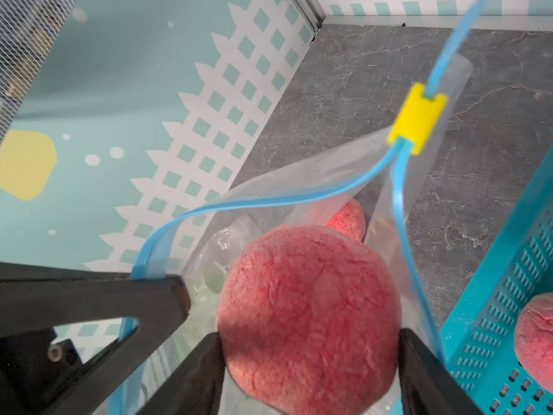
How far away does pixel 251,91 sit from the point where this was shot (mm)? Leave out the unit. 598
How far away does pixel 418,396 sit from the point where this was shot (mm)? Leave out the unit. 76
How far away does pixel 15,271 sit from the point where this was shot (mm)? Leave out the unit. 97
How far away does pixel 176,213 sit from the point where this was shot (mm)? Leave out the unit. 622
How far away does pixel 31,291 sit from the point where this was shot (mm)? Leave out the unit. 91
How far away does pixel 226,84 sit from the point where this was shot (mm)? Leave out the unit. 564
